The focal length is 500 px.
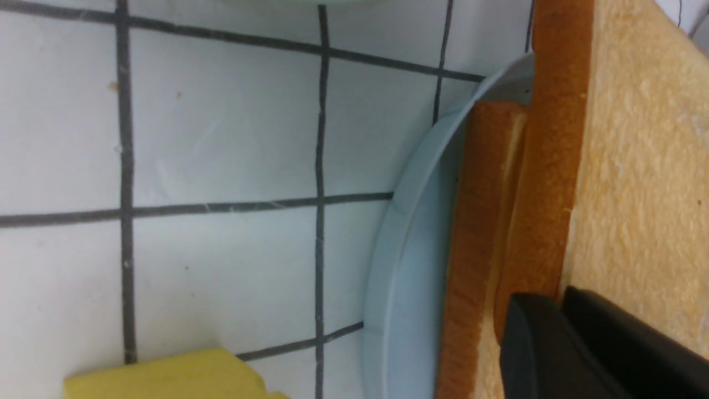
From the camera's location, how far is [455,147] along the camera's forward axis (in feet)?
0.526

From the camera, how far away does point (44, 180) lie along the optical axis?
92 mm

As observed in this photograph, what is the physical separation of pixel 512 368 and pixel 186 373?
0.227 feet

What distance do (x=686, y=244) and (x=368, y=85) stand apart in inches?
4.73

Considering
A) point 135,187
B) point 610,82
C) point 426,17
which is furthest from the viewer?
point 426,17

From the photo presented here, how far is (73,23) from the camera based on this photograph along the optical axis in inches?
3.64

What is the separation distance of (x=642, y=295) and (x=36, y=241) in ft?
0.524

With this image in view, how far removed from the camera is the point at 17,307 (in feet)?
0.297

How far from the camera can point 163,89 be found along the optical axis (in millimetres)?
104

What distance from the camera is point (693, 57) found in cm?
15.6

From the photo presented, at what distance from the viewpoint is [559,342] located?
94 mm

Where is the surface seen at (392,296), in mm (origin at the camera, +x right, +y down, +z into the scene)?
(10, 26, 143)

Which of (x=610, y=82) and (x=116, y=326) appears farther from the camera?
(x=610, y=82)

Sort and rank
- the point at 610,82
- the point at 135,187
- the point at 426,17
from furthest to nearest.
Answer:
the point at 426,17, the point at 610,82, the point at 135,187

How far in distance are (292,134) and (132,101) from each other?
0.126 feet

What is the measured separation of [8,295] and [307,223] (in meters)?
0.066

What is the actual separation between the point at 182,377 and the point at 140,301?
0.018 metres

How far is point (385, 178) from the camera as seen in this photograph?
0.490 ft

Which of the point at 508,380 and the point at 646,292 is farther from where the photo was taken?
the point at 646,292

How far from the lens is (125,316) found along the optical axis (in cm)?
10.4

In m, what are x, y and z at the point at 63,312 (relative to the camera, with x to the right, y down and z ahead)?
(-0.056, 0.020, 0.096)

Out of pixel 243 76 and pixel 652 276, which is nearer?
pixel 243 76

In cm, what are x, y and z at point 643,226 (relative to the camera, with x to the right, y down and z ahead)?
(8.5, 0.6, 14.9)
